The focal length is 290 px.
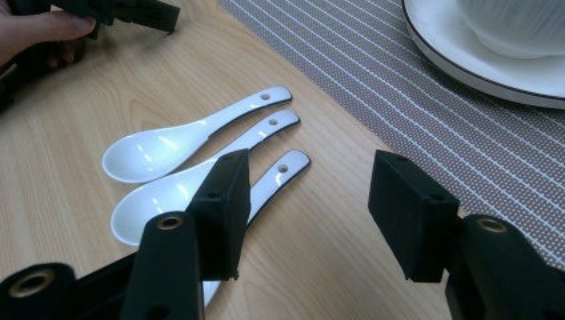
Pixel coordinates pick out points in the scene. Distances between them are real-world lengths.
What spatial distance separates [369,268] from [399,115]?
106 mm

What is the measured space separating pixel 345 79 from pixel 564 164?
0.472 ft

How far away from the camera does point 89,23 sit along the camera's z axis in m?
0.25

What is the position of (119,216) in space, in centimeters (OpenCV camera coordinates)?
(-9.5, 3.3, 16.9)

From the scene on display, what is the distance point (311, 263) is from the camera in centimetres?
16.1

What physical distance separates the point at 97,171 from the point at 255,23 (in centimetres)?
18.5

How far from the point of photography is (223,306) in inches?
6.15

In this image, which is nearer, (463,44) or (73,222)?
(73,222)

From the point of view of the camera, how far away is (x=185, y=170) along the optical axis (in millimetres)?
190

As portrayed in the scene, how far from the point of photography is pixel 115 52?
0.919 feet

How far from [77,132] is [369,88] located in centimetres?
23.5

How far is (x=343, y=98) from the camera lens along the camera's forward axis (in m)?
0.21

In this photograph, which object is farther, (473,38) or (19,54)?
(19,54)

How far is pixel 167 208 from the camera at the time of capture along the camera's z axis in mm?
178

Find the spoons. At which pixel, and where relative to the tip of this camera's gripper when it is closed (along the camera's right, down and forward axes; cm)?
(193, 136), offset (-7.1, -2.3, 9.1)

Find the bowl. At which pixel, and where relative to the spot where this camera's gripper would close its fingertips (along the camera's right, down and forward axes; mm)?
(520, 23), offset (124, -82, 48)

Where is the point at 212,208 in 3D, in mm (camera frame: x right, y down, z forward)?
(-17, 12, 72)

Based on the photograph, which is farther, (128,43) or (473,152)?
(128,43)

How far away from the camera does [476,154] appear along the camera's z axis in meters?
0.18
